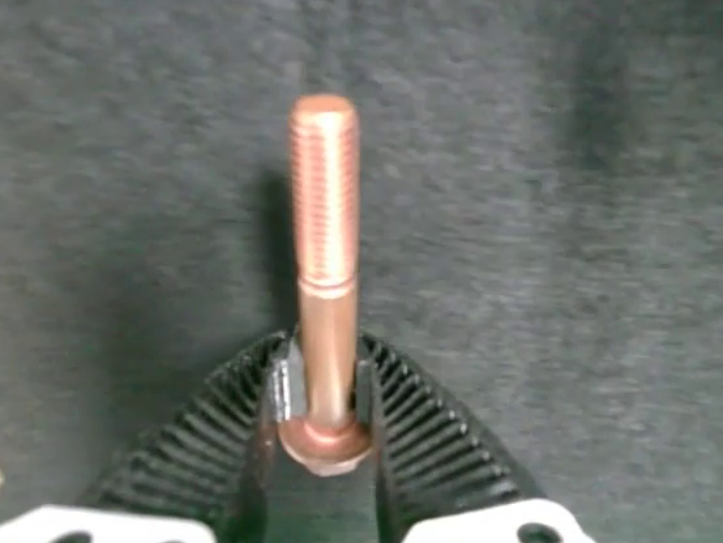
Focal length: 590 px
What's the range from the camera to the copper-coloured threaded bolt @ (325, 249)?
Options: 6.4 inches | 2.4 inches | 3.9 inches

3.9 inches

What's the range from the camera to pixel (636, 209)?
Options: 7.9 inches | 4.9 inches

4.9 inches

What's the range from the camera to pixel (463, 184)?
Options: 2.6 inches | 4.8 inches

4.8 inches

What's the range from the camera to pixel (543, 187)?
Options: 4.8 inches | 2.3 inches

4.8 inches

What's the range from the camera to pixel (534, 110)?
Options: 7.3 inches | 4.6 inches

4.6 inches

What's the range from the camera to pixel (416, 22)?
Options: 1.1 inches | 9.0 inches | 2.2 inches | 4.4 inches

4.4 inches

